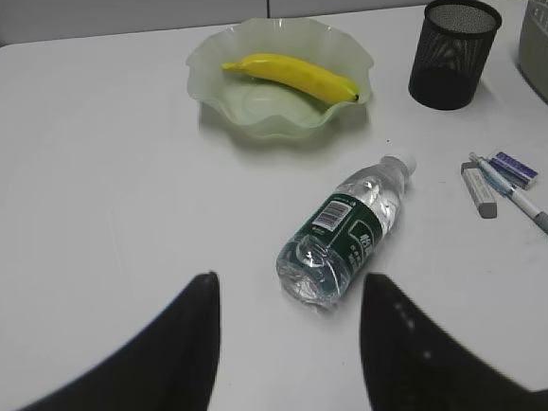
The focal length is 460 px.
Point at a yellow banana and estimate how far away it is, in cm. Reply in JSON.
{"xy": [311, 80], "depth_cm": 53.2}
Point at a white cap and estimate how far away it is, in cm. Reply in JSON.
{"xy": [402, 155], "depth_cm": 46.1}
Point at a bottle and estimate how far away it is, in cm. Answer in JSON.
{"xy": [320, 260], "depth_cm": 35.1}
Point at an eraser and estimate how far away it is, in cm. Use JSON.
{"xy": [473, 179], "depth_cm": 46.8}
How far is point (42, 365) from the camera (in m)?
0.354
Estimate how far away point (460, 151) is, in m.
0.507
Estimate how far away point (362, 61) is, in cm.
54.1
